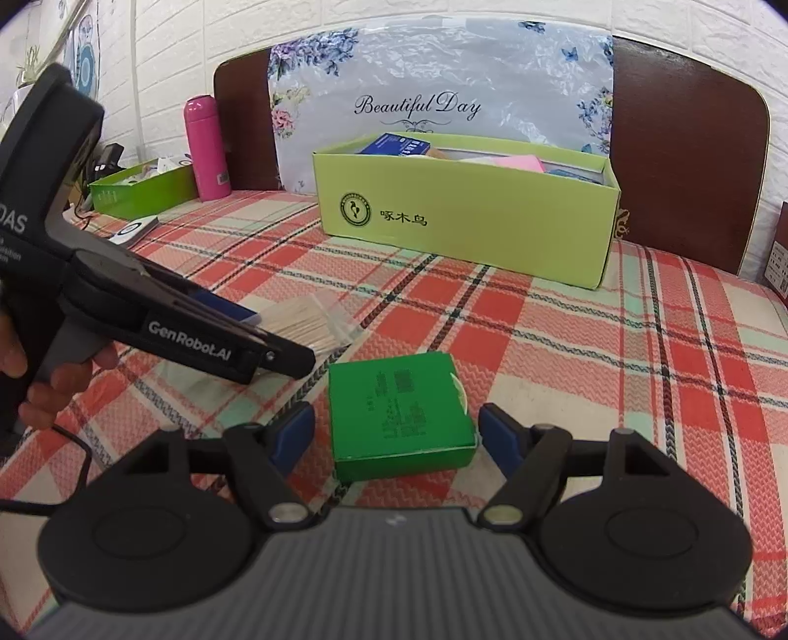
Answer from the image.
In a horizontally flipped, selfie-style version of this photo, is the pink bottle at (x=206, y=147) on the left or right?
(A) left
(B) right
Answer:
B
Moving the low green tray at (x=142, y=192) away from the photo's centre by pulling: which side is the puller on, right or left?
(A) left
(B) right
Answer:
A
